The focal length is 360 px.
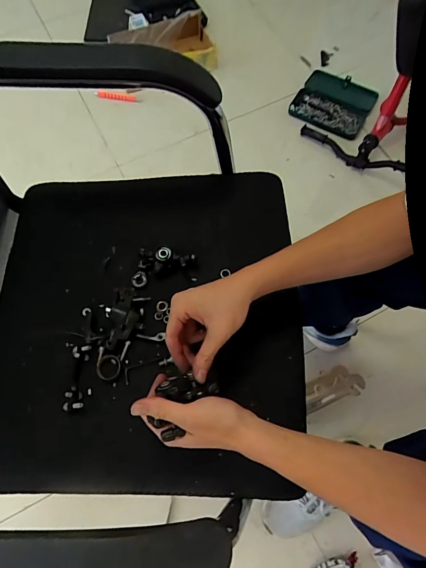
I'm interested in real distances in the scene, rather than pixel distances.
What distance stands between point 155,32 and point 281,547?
1.563 metres

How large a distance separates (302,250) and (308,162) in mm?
818

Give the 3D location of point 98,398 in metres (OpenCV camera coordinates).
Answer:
(-0.150, 0.150, 0.468)

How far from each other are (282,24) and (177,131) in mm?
738

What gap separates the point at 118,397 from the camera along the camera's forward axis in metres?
0.468

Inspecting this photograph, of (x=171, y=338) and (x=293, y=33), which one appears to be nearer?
(x=171, y=338)

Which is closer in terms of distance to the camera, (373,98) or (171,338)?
(171,338)

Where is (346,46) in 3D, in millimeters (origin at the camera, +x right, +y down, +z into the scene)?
(483, -859, 1294)

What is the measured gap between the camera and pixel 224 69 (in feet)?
4.191

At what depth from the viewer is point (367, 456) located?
1.126 ft

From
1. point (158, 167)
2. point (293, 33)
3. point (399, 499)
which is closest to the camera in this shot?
point (399, 499)

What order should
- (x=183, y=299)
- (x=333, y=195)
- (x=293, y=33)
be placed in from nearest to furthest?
(x=183, y=299), (x=333, y=195), (x=293, y=33)

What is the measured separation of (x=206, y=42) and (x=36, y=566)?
1.473 metres

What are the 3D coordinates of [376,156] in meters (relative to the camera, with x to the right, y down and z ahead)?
(0.496, -0.386, 1.085)

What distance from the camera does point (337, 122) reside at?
1.193 m

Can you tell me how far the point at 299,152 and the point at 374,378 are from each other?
0.718m

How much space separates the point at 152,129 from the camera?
1145 millimetres

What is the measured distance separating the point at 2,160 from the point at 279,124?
893 mm

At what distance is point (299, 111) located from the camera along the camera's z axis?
46.77 inches

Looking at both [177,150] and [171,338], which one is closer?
[171,338]

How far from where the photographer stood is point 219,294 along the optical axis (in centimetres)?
40.2

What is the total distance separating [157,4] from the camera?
1335 mm

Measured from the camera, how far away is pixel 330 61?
129.0cm
